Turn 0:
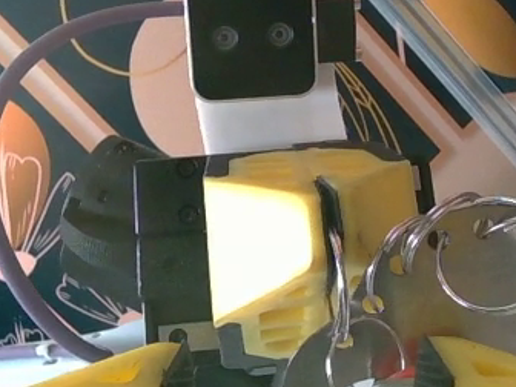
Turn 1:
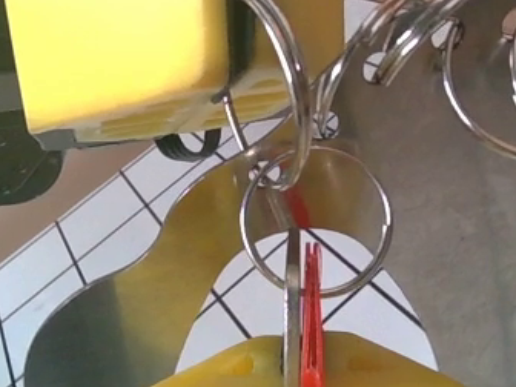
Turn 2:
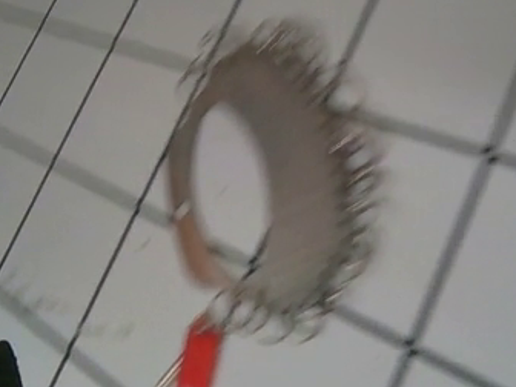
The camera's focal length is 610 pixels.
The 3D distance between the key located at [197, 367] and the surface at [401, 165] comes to 6 inches.
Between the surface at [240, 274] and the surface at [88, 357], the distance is 5 inches.
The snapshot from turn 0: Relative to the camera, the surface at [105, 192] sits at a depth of 11 inches.
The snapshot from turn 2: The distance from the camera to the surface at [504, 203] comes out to 11 inches.
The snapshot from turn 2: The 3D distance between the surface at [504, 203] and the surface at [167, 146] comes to 9 inches.
